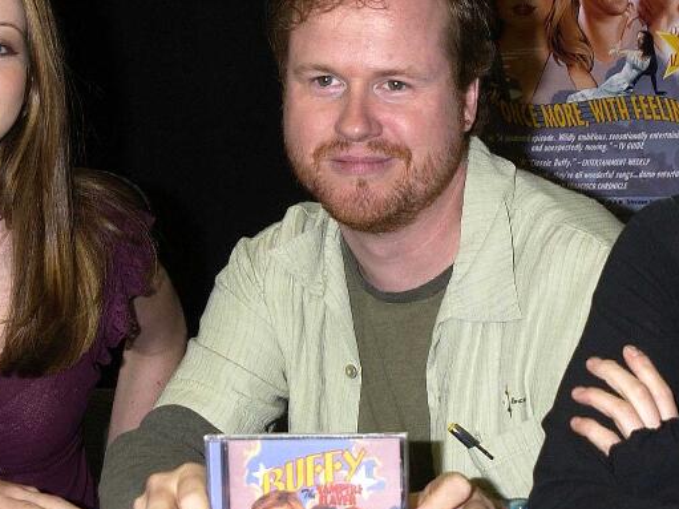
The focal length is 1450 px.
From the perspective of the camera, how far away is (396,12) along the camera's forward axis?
2.06m

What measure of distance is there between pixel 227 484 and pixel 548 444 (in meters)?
0.38

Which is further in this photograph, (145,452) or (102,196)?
(102,196)

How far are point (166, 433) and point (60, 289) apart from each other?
0.48 meters

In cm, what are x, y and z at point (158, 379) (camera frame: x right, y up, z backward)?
(-31, -22, -256)

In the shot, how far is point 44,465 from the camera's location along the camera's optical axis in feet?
8.04

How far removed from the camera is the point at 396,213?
2064mm

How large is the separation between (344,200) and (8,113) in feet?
2.08

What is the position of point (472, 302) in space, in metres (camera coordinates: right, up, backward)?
(0.19, -0.07, -2.05)

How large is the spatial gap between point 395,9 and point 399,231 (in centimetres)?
32

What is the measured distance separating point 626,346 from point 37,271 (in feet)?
3.68

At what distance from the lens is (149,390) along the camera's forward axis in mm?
2560

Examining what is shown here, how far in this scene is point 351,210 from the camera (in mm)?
2068

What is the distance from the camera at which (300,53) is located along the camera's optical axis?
2.09 m

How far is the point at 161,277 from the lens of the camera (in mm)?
2544

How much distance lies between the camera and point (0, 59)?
2.38 meters

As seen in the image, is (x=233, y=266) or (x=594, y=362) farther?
(x=233, y=266)

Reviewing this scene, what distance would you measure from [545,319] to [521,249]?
0.12m

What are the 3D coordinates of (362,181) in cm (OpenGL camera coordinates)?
(3, 10, -205)

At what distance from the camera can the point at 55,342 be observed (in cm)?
239

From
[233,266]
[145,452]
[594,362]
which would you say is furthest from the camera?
[233,266]

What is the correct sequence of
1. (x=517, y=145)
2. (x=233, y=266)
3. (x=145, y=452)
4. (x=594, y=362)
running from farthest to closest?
(x=517, y=145), (x=233, y=266), (x=145, y=452), (x=594, y=362)

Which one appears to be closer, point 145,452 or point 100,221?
point 145,452
